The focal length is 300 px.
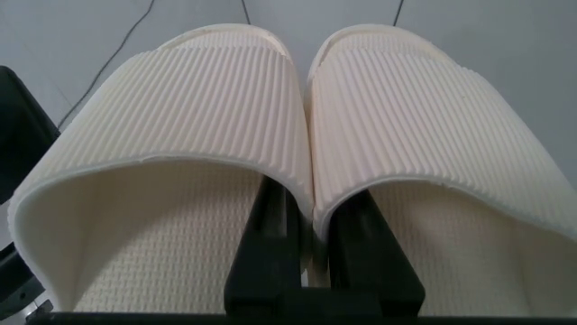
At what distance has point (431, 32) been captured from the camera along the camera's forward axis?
1.360 ft

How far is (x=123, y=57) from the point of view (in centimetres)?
88.2

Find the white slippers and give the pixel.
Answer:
(297, 116)
